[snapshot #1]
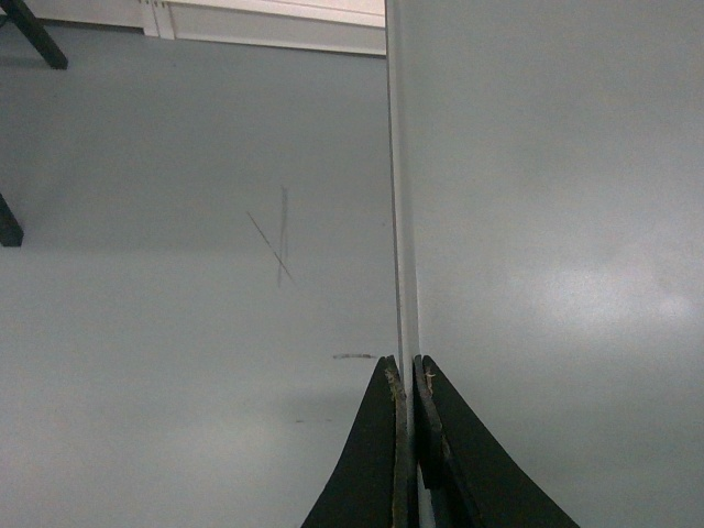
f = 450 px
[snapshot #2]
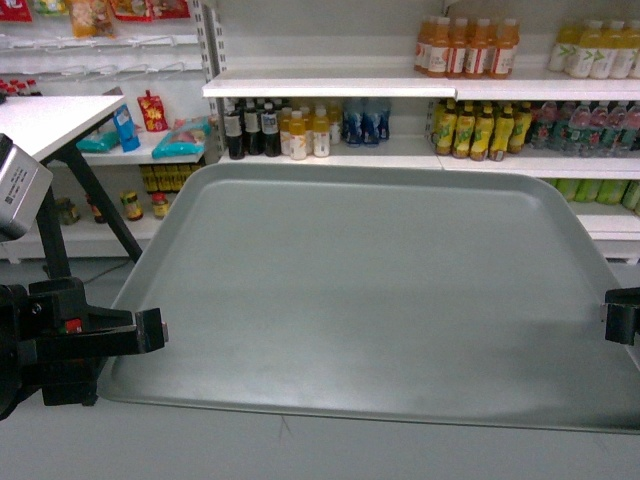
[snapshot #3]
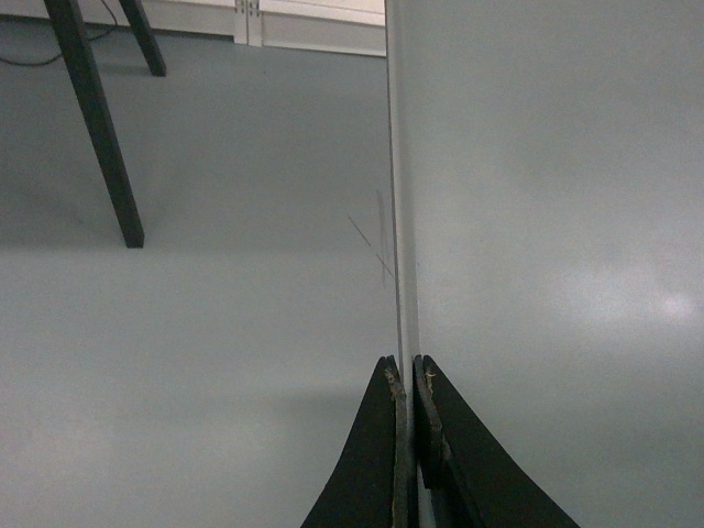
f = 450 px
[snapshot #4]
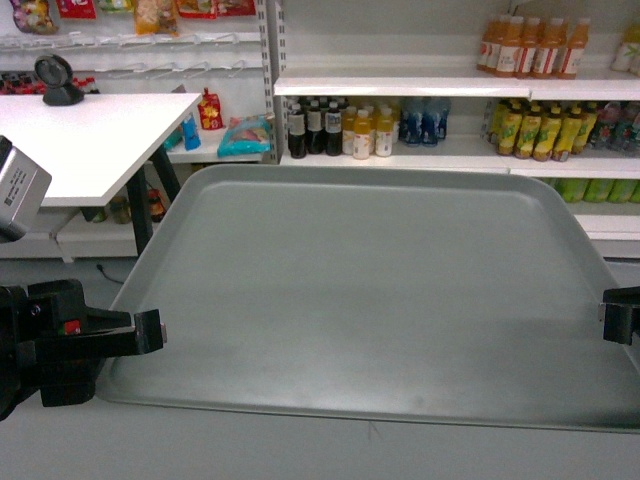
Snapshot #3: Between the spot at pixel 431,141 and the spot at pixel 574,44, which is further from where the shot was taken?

The spot at pixel 574,44.

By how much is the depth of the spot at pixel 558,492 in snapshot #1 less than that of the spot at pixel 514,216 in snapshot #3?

1.0 in.

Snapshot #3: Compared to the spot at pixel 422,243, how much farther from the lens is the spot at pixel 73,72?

24.7 in.

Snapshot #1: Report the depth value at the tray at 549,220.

4.8 in.

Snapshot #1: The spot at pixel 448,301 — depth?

4.3 in.

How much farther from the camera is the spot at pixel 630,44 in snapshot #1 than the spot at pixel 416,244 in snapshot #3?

1.4 in.

